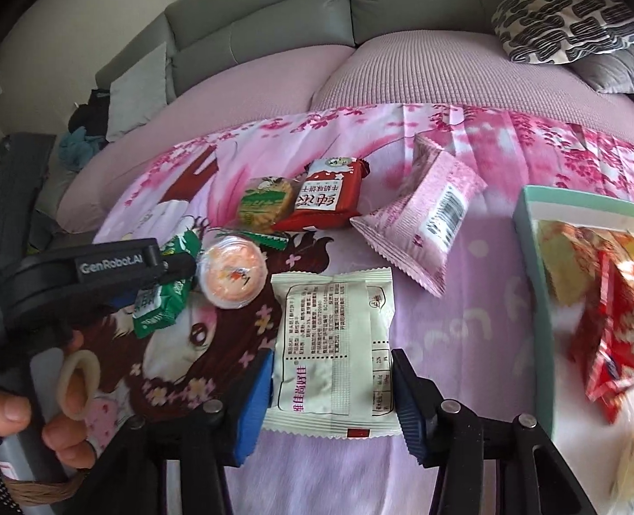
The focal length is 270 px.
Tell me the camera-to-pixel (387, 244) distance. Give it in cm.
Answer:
It's roughly 14.7 cm from the lens.
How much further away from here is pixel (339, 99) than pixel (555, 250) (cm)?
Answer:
The gap is 25.4 cm.
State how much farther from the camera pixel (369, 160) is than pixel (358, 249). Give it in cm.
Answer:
It's 4.7 cm farther away.
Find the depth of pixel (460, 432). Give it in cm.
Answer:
It's roughly 5.6 cm from the lens.
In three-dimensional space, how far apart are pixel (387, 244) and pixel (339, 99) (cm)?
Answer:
Around 31.3 cm.
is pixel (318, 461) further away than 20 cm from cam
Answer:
no
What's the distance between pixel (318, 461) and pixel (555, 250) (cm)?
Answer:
My estimate is 17.1 cm.
